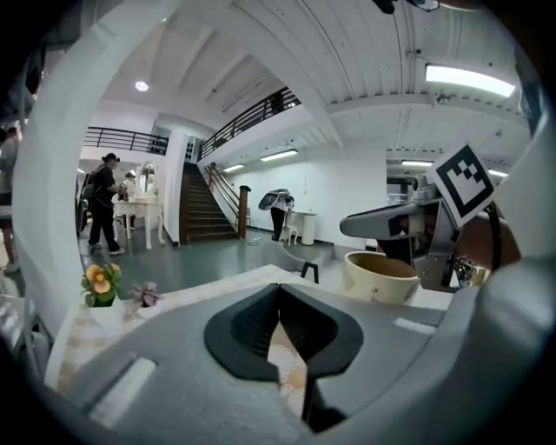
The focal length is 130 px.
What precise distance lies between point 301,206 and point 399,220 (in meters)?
3.346

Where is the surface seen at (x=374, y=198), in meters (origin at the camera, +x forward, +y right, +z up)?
(2.372, 2.067, 0.467)

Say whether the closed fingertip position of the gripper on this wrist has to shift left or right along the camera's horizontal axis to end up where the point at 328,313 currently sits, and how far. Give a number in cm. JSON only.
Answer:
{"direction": "right", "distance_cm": 2.0}

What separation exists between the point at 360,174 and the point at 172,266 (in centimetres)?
373.6

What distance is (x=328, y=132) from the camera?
2.447 metres

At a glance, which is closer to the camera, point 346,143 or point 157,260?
point 157,260

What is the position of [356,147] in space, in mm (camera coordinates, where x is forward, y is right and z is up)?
(2503, 1827, 1685)

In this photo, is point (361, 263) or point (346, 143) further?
point (346, 143)

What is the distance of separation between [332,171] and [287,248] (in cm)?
207.6

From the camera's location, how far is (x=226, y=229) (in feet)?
10.421

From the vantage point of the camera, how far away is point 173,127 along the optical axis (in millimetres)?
3916

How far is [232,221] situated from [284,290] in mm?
3700

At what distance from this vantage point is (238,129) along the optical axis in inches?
130.09

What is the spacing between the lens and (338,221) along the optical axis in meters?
2.848

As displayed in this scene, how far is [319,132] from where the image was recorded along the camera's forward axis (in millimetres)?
2497

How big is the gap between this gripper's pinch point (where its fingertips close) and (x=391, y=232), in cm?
12.7

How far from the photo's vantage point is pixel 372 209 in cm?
240.9

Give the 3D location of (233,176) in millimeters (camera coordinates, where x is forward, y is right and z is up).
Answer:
(5044, -1778, 1825)

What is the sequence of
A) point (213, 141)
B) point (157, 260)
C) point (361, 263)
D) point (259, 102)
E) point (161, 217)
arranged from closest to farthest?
1. point (361, 263)
2. point (157, 260)
3. point (161, 217)
4. point (259, 102)
5. point (213, 141)

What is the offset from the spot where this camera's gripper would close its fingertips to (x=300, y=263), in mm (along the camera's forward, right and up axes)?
(965, 190, -314)

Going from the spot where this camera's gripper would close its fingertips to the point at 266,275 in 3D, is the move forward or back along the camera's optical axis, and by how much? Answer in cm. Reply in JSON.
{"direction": "forward", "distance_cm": 42.4}

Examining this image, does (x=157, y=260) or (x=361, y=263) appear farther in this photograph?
(x=157, y=260)

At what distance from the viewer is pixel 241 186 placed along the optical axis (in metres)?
2.964

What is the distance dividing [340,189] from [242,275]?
9.666 feet

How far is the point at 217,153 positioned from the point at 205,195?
151.2 centimetres

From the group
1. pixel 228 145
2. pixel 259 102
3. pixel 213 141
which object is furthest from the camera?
pixel 213 141

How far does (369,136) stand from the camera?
7.284 ft
